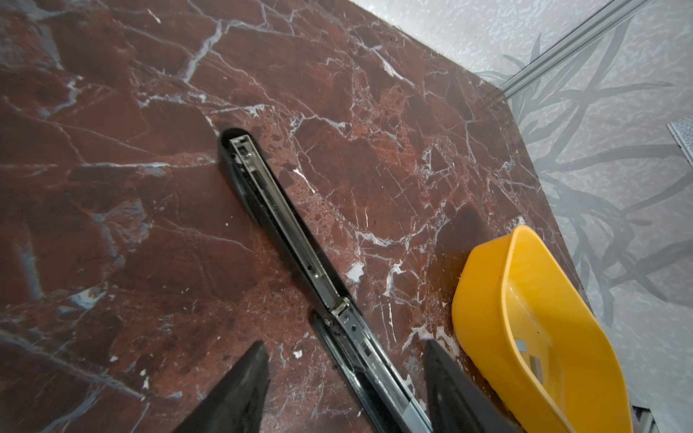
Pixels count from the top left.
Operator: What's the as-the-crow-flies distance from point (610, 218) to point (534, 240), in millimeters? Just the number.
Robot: 415
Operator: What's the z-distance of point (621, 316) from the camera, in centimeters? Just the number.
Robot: 51.2
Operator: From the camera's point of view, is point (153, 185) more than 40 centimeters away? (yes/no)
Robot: no
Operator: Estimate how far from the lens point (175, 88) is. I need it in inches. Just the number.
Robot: 7.3
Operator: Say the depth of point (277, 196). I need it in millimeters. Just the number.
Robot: 174
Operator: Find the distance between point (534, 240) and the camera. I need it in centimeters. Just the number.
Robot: 29.5
